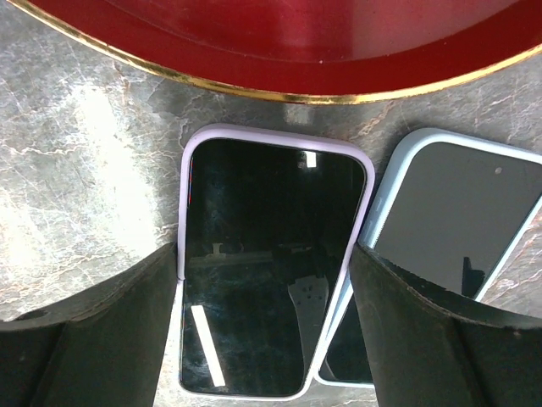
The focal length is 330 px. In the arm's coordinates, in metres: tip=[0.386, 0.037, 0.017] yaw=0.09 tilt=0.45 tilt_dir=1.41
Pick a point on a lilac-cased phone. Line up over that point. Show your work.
Lilac-cased phone: at (271, 254)
Going straight down, the gripper lands at: (265, 250)
Offset right in the picture ~ 0.002 m
Offset up in the picture ~ 0.000 m
Picture right, in the arm's axes = (cos(yaw), sin(yaw)) = (cos(0.09), sin(0.09)) = (0.996, 0.090)
Picture up, in the arm's axes = (-sin(yaw), cos(yaw)) = (-0.090, 0.996)
Move = offset right * picture right + offset up * picture up = 0.002 * (0.996, 0.090) + 0.000 * (-0.090, 0.996) = (0.002, 0.000) m
Target = tip + move = (0.386, 0.037) + (0.002, 0.000) = (0.388, 0.037) m
Distance to move = sqrt(0.002**2 + 0.000**2) = 0.002 m
Already lined up (within 0.02 m)? 0.002 < 0.02, so yes
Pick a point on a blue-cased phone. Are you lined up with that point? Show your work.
Blue-cased phone: at (449, 220)
Going straight down, the gripper lands at: (265, 250)
Offset right in the picture ~ 0.083 m
Offset up in the picture ~ 0.012 m
Picture right, in the arm's axes = (cos(yaw), sin(yaw)) = (cos(0.09), sin(0.09)) = (0.996, 0.090)
Picture up, in the arm's axes = (-sin(yaw), cos(yaw)) = (-0.090, 0.996)
Move = offset right * picture right + offset up * picture up = 0.083 * (0.996, 0.090) + 0.012 * (-0.090, 0.996) = (0.082, 0.019) m
Target = tip + move = (0.386, 0.037) + (0.082, 0.019) = (0.468, 0.056) m
Distance to move = sqrt(0.082**2 + 0.019**2) = 0.084 m
Lined up (within 0.02 m)? 0.084 >= 0.02, so no
